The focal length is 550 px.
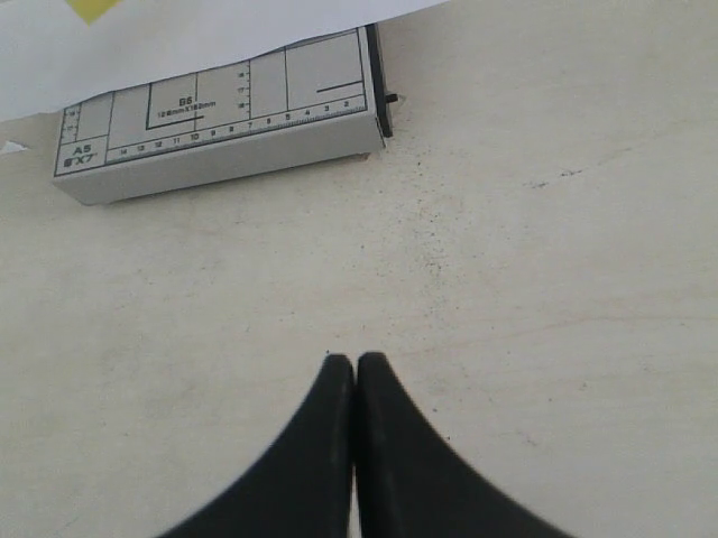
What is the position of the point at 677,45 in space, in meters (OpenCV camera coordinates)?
(0.162, -0.101, 0.283)

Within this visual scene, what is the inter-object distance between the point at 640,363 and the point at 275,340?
0.162 metres

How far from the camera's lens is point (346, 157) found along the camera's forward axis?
304 millimetres

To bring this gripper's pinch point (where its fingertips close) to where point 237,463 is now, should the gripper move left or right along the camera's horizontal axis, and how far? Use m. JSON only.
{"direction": "left", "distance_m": 0.054}

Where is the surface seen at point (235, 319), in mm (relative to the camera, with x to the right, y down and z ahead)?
(-62, 38, 281)

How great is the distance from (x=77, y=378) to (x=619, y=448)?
25.8cm

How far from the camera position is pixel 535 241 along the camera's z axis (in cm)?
26.1

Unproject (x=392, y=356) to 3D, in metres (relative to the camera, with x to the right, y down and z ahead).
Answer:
(0.016, 0.052, 0.255)

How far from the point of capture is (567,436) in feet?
0.741

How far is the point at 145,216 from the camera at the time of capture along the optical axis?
12.62 inches

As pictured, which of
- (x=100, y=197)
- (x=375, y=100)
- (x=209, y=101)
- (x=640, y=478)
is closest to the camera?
(x=640, y=478)

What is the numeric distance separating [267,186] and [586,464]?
0.205 metres

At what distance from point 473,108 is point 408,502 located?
0.853 ft

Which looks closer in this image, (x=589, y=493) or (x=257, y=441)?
(x=589, y=493)

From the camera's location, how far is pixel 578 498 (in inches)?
8.53

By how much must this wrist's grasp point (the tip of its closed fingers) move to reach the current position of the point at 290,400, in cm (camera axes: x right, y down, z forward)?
(-3.1, 4.1, 13.8)

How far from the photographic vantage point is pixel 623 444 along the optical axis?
0.220 metres

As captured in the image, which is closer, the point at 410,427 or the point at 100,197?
the point at 410,427

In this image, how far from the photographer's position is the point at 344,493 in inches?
2.71

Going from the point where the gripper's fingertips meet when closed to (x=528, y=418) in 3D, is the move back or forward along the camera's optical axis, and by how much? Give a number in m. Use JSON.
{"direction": "forward", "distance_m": 0.111}

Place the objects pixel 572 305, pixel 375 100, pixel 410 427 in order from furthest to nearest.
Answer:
pixel 375 100 → pixel 572 305 → pixel 410 427

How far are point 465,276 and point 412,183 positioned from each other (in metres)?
0.058

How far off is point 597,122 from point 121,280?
0.264 m

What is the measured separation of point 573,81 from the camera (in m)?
0.289

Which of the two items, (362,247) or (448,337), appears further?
(362,247)

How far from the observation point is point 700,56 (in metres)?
0.277

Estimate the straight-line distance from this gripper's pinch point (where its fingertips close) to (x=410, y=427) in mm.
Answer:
35
